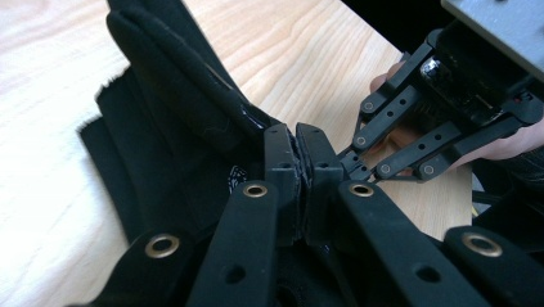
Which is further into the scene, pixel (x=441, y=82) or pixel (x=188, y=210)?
That's pixel (x=441, y=82).
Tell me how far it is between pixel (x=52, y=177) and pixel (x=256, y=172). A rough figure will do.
Roughly 102 millimetres.
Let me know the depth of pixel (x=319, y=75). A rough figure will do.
About 262 millimetres from the camera.
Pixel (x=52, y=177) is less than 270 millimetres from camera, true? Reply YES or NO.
YES
